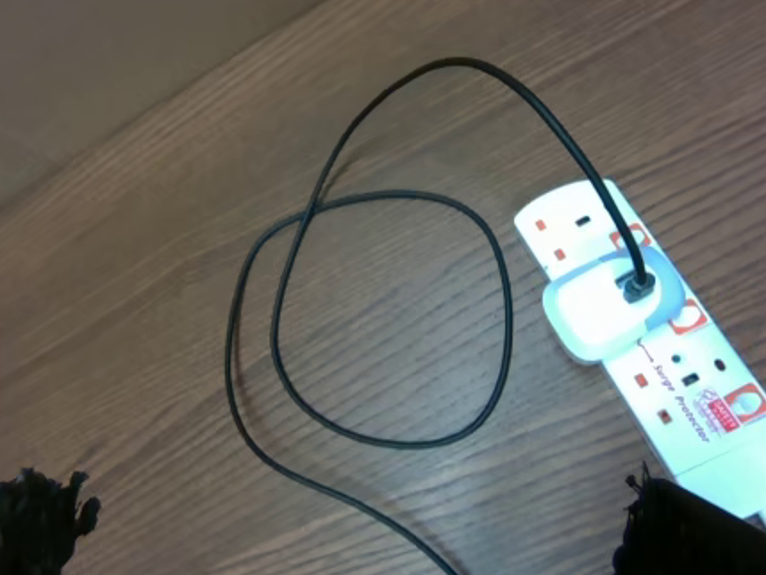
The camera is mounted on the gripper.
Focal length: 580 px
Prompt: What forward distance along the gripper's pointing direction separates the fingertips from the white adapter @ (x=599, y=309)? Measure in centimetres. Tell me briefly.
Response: Approx. 20.5 cm.

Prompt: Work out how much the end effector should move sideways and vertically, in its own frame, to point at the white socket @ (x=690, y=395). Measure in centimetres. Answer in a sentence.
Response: It's 18.2 cm right and 10.9 cm down.

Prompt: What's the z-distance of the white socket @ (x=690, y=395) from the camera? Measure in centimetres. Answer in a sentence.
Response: It's about 31.3 cm away.

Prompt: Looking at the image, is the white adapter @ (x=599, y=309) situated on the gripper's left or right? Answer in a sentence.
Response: That's right.

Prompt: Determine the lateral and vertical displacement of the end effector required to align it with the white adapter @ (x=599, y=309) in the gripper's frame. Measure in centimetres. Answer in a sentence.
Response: Shift 12.9 cm right and 6.4 cm down.

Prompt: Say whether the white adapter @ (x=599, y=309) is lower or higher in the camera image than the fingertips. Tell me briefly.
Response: The white adapter @ (x=599, y=309) is higher in the camera image.

